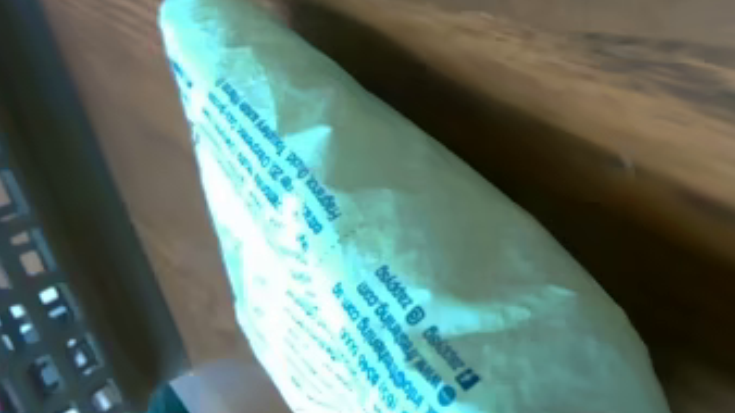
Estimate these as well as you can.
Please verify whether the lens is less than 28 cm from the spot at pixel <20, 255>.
no
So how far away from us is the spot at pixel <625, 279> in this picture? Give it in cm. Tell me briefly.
8.8 cm or so.
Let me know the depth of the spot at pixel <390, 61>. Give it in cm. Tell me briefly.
It's roughly 11.6 cm from the lens.
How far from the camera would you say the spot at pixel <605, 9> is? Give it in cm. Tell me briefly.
It's roughly 7.3 cm from the lens.
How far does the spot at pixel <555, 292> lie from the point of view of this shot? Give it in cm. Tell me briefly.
That's 7.5 cm.
